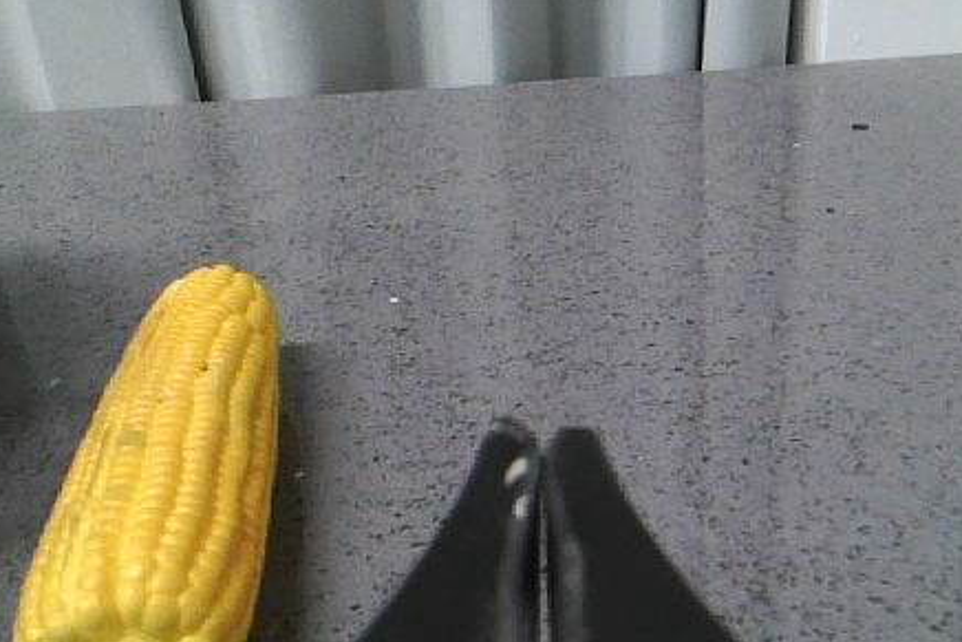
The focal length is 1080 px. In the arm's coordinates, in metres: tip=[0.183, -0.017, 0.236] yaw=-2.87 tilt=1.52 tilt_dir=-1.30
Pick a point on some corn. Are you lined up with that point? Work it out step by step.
Corn: at (135, 616)
Where the gripper would land if lowered straight down: below the image
Gap right in the image ≈ -0.090 m
Gap up in the image ≈ 0.082 m
Image right, in the arm's axes = (cos(yaw), sin(yaw)) = (cos(-2.87), sin(-2.87)) = (-0.963, -0.268)
Image up, in the arm's axes = (-sin(yaw), cos(yaw)) = (0.268, -0.963)
Move = gap right × image right + gap up × image up = -0.090 × (-0.963, -0.268) + 0.082 × (0.268, -0.963) = (0.109, -0.055) m
New position = tip + move = (0.183, -0.017) + (0.109, -0.055) = (0.292, -0.072) m
Distance to move = √(0.109² + (-0.055)²) = 0.122 m
Lined up (within 0.02 m)? 0.122 ≥ 0.02, so no
